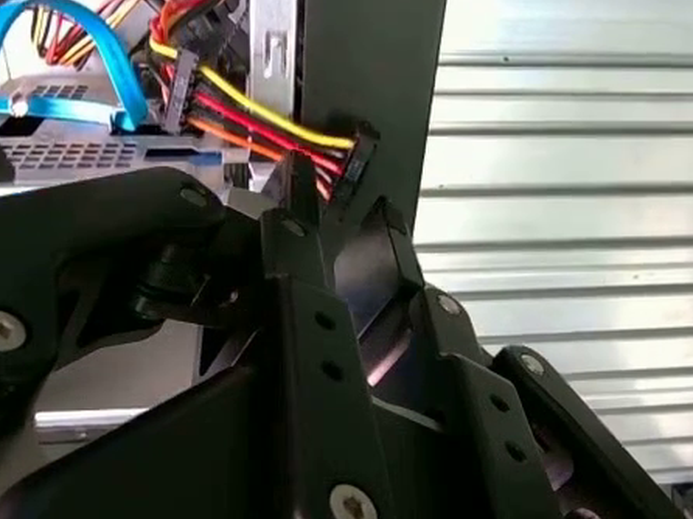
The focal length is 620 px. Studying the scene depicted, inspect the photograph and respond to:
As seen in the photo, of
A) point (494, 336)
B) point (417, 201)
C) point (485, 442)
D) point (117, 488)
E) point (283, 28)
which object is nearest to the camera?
point (117, 488)

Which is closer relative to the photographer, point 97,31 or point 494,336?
point 97,31

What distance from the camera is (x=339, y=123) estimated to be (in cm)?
16.6

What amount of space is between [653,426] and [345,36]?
0.503 metres

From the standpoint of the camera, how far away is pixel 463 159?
0.379 meters

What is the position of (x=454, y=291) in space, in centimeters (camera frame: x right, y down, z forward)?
(7.4, 2.2, 43.2)

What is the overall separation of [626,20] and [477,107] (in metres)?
0.091

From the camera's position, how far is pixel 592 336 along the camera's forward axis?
47.5 cm

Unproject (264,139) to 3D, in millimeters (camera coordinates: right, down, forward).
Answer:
(-22, -32, 162)

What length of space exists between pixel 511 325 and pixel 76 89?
32.9cm

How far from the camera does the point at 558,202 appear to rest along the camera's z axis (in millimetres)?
407

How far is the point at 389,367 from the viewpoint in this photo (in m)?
0.129

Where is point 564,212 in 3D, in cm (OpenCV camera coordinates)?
(14.1, -3.1, 41.1)

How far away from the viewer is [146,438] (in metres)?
0.068

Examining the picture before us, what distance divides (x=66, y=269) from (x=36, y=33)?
199 millimetres

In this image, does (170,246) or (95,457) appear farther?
(170,246)

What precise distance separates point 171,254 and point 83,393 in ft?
0.481

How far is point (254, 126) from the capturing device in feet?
0.522

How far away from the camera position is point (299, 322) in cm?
8.9

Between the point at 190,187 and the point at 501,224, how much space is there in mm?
321

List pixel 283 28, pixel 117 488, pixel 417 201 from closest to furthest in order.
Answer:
pixel 117 488 < pixel 283 28 < pixel 417 201

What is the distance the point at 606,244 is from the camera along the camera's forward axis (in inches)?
16.95

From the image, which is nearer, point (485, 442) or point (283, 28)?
point (485, 442)
